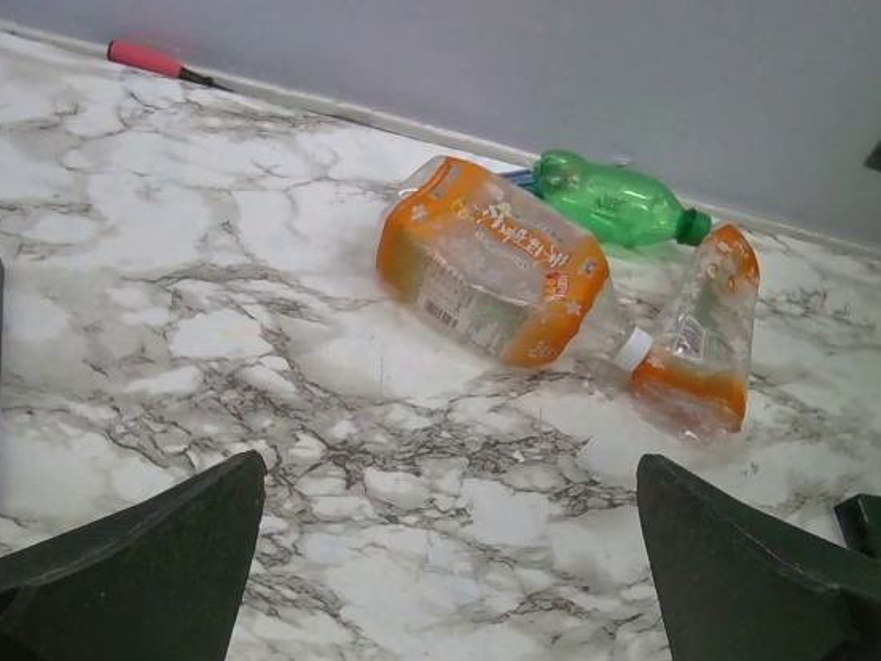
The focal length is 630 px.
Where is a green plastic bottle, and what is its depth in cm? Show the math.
Pixel: (623, 206)
Opposite edges: (609, 242), (630, 170)
Span in pixels = sqrt((630 - 609)^2 + (242 - 170)^2) = 75 px
Real span ≈ 6.0 cm
Distance from the camera = focal length * real span / span in pixels = 630 * 6.0 / 75 = 50.4 cm
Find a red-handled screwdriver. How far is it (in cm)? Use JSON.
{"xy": [128, 54], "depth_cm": 50.3}
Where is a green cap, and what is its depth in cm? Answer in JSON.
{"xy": [693, 223], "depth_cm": 53.6}
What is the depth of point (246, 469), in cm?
13.8
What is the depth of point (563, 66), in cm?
53.7
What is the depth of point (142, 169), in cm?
44.4
